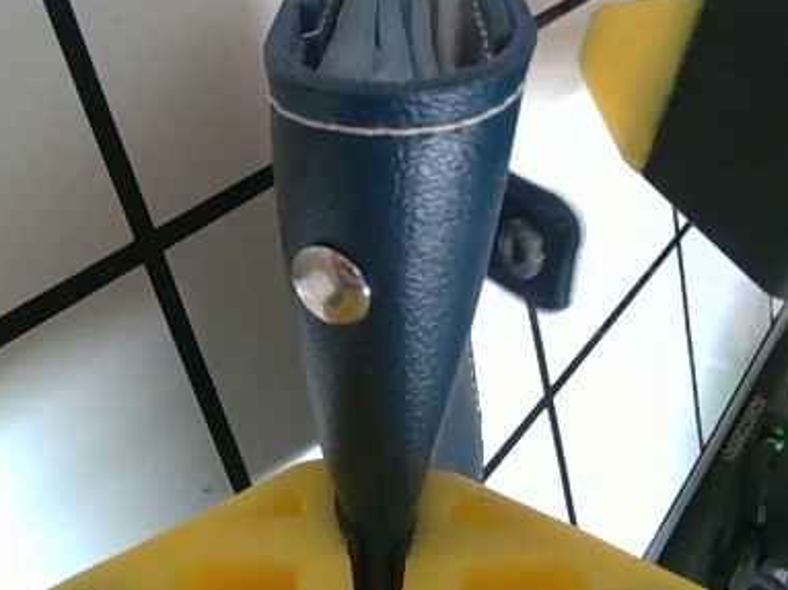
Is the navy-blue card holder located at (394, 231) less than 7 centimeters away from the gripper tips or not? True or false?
true
